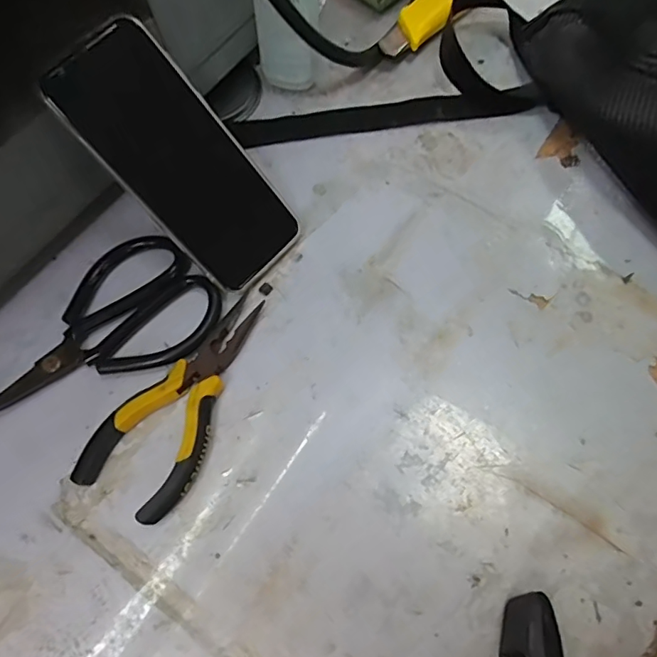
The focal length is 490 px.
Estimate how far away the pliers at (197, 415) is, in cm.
31.6
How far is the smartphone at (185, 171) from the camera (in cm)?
31.7
